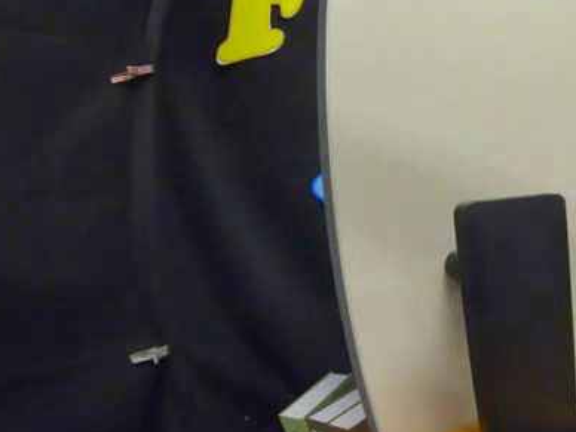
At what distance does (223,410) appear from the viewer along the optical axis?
97.6cm

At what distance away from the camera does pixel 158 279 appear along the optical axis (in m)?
1.00

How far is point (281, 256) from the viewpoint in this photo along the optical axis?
85.9cm

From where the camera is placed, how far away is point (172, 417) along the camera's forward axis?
104.9 centimetres

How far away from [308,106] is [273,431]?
2.328 ft

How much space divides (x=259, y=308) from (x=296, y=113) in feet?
1.27

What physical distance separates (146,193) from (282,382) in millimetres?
493

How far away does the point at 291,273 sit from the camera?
0.85 meters

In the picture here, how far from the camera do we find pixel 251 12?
85.0 cm

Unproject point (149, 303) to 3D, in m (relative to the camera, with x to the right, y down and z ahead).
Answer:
(-0.320, 0.203, 1.023)

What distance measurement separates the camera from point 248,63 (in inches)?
34.06

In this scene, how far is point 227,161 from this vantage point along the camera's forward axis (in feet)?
2.94

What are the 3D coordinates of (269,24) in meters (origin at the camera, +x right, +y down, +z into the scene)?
(-0.066, -0.380, 0.831)

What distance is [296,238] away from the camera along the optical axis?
843 millimetres

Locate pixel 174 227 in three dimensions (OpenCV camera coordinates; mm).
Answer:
(-235, 26, 967)
